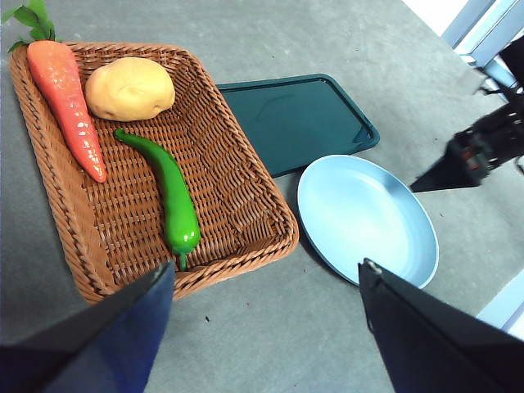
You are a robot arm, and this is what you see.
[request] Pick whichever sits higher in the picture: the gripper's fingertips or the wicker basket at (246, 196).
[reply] The wicker basket at (246, 196).
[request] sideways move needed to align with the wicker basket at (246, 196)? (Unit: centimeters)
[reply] Left by 2.3 centimeters.
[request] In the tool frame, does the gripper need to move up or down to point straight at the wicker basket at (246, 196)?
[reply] Down.
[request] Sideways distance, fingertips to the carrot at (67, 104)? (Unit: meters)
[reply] Left by 0.185 meters.
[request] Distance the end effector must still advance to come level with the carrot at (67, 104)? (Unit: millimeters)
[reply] 237 millimeters.
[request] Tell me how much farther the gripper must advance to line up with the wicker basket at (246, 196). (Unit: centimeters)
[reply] 25.1 centimeters.
